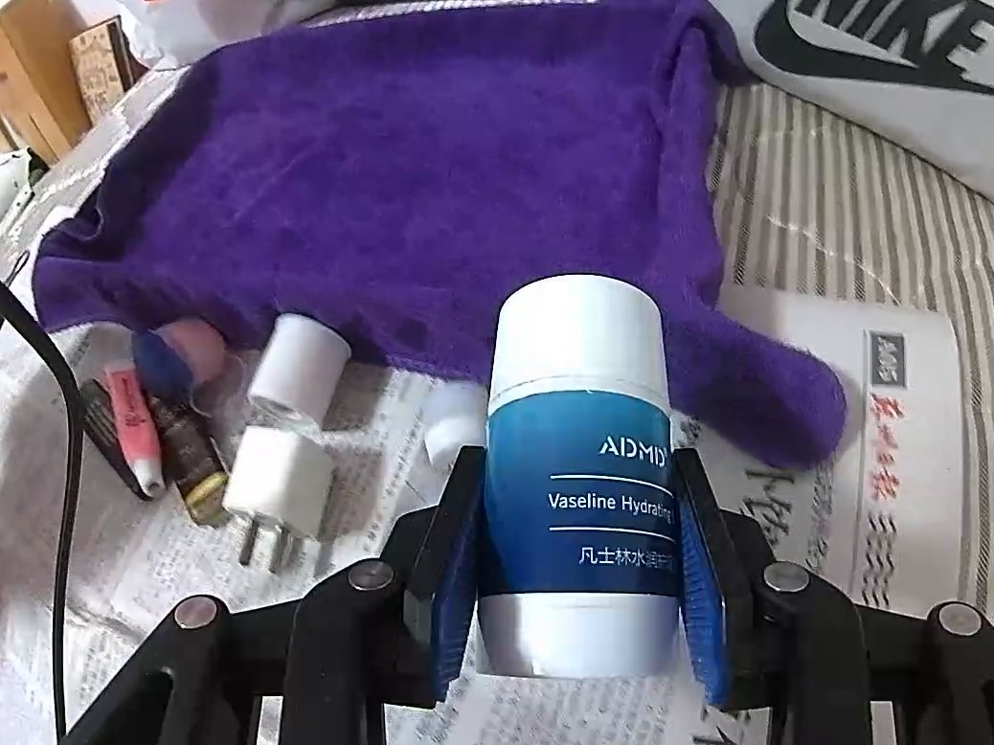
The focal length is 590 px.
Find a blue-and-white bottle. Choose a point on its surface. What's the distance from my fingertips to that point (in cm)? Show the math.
Where the fingertips would meet: at (584, 476), depth ≈ 12.9 cm
Blue-and-white bottle: at (579, 478), depth ≈ 8.9 cm
Forward = object depth − fingertip depth = 8.9 − 12.9 = -4.0 cm
Right of the fingertips ≈ -0.1 cm
Down from the fingertips ≈ -1.1 cm
Straight-line distance = √(forward² + right² + down²) = √((-4.0)² + (-0.1)² + (-1.1)²) = 4.1 cm
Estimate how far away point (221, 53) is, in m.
0.33
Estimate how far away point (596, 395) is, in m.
0.10
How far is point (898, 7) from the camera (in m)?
0.20
